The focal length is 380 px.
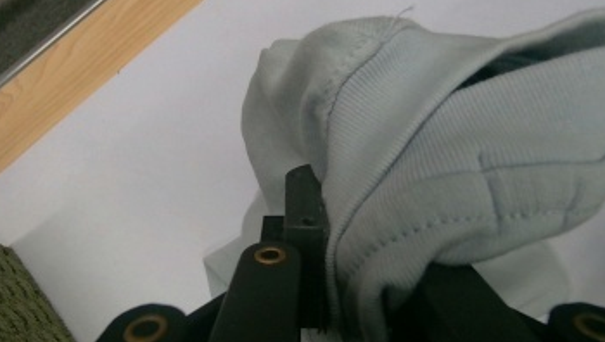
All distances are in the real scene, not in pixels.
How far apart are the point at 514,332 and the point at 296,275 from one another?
0.035 m

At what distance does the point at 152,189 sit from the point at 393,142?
30.4 cm

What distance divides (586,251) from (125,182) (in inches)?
15.71

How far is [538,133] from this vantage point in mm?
73

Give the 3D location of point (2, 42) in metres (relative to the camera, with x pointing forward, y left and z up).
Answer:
(1.262, 1.044, 0.449)

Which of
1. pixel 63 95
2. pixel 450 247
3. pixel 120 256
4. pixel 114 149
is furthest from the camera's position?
pixel 63 95

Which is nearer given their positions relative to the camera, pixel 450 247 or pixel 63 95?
pixel 450 247

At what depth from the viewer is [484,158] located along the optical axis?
0.073 metres

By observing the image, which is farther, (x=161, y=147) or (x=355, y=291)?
(x=161, y=147)

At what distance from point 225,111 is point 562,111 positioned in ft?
1.015

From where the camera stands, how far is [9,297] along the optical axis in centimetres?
28.3

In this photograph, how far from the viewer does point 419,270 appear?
0.070 metres

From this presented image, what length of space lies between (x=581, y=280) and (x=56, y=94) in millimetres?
521

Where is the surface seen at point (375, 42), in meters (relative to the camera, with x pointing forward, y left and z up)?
(0.088, -0.017, 0.030)

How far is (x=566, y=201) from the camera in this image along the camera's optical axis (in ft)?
0.232

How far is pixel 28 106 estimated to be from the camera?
1.272ft

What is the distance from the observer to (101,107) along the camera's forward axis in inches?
14.19

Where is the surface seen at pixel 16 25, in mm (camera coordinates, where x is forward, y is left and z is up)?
(1275, 1005, 513)

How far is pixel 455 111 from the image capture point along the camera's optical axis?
78 millimetres

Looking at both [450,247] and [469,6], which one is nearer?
[450,247]

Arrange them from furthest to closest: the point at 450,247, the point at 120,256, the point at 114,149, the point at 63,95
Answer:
the point at 63,95
the point at 114,149
the point at 120,256
the point at 450,247

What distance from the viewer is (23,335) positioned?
0.269 meters
